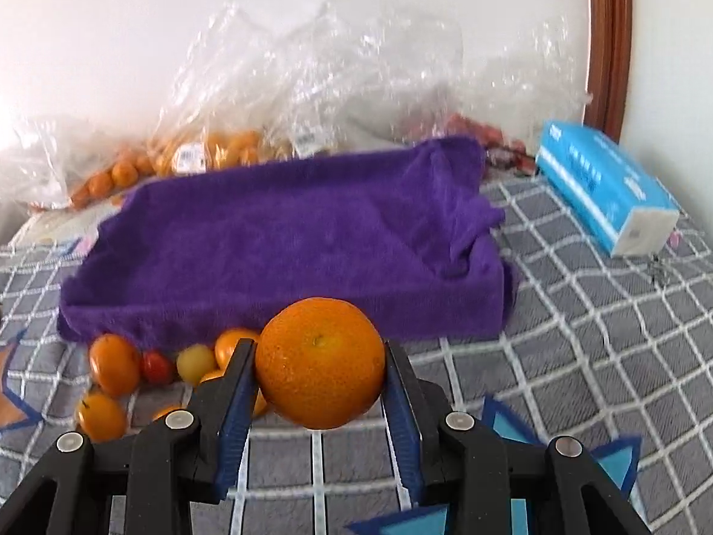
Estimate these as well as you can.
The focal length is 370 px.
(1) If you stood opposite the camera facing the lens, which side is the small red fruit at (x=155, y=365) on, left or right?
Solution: Right.
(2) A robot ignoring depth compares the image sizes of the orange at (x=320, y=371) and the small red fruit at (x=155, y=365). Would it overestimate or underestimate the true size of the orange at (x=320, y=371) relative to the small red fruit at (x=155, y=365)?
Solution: Overestimate.
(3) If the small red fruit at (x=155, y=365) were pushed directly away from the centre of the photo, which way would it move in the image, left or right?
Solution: Left.
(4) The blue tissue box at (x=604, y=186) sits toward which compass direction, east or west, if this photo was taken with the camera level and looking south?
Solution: West.
